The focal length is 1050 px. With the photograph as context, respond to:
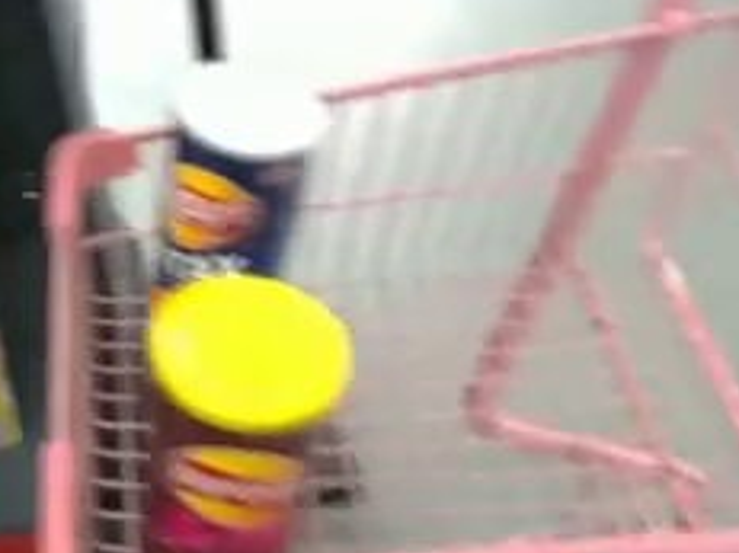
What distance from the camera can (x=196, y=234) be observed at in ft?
1.651

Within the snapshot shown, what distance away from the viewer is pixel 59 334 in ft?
1.618

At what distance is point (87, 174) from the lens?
1.984 ft

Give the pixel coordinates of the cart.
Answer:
(657, 551)

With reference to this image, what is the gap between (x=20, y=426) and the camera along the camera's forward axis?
0.706 meters

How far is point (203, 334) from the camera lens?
13.96 inches

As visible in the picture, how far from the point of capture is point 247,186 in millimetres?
483
